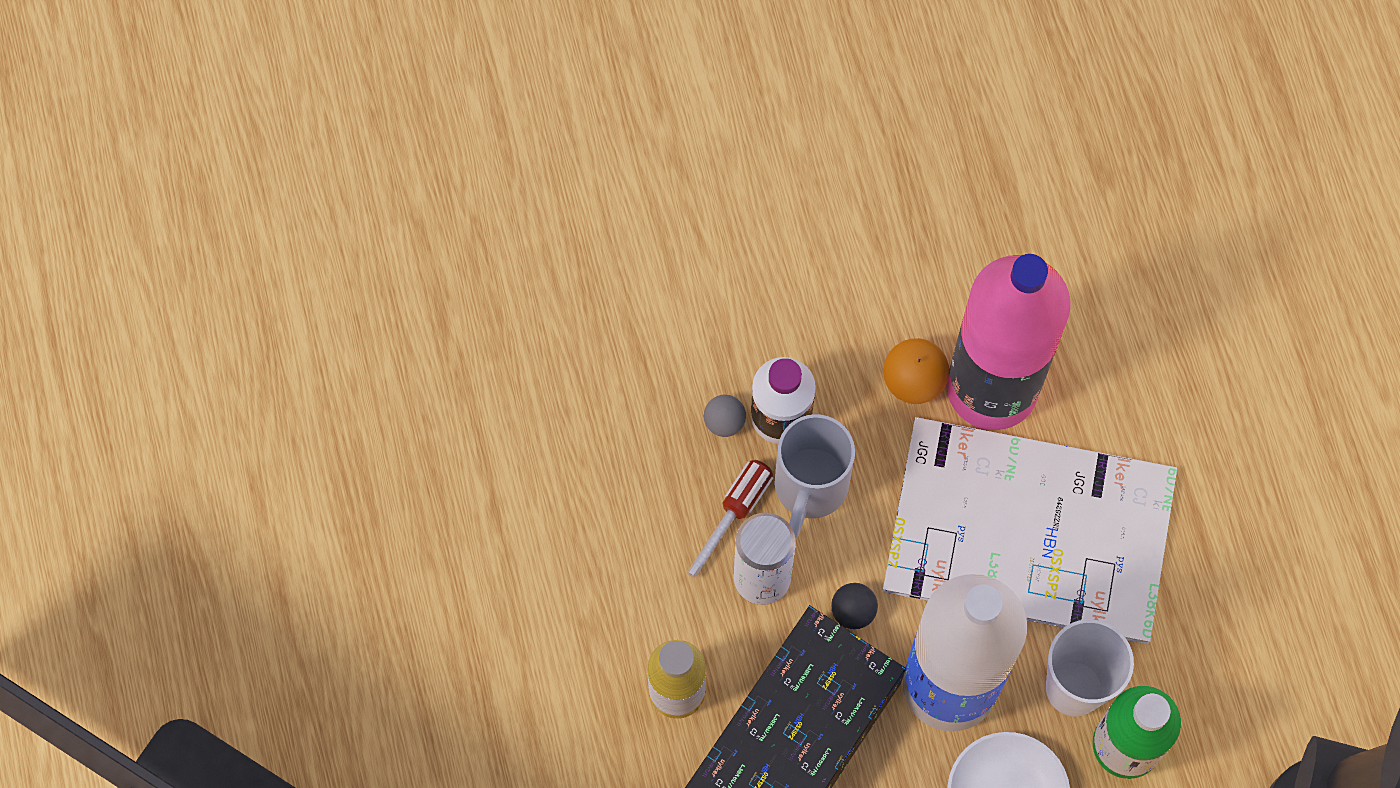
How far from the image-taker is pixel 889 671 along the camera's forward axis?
250.6cm

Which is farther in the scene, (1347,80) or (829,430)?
(1347,80)

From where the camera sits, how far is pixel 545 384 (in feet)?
8.725

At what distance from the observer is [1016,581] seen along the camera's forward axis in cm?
259.0

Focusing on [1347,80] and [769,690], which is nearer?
[769,690]

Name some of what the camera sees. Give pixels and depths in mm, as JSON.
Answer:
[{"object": "bottle", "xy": [963, 651], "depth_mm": 2317}]

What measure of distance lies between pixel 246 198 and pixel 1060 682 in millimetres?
906

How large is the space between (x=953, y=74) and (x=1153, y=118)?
0.656 feet

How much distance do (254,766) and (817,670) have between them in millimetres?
516

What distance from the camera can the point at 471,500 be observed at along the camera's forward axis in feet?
8.608

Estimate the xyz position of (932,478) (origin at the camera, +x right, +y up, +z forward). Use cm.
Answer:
(21.7, -7.9, 262.0)

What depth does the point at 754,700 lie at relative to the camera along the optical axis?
8.195 ft

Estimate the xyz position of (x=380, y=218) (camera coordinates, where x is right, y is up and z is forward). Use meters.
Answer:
(-0.309, 0.170, 2.712)

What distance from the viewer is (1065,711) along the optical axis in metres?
2.543

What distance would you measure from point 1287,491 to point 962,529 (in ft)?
1.015

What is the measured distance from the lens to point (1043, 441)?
2643mm

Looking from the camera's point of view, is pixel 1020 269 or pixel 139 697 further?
pixel 139 697

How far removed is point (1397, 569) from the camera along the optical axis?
260.5 centimetres
